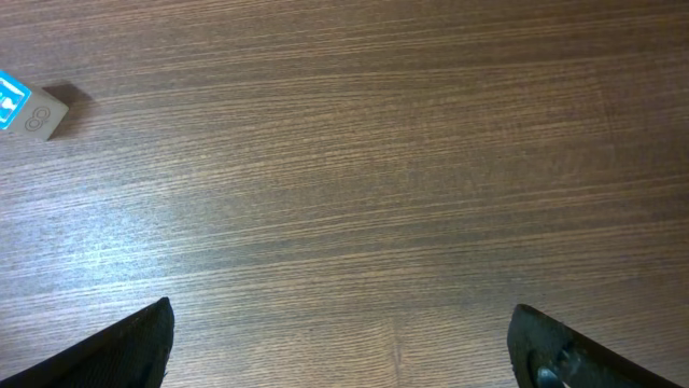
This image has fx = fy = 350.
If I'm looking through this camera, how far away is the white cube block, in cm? about 22.6 centimeters
